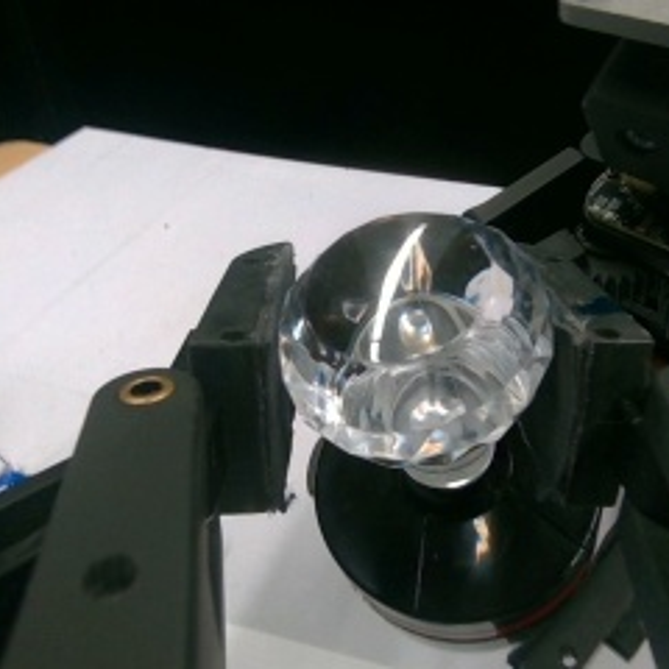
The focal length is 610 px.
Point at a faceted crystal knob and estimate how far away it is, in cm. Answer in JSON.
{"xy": [416, 330], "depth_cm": 9.3}
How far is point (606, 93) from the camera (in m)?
0.12
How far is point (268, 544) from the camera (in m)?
0.23
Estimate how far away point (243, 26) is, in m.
0.83
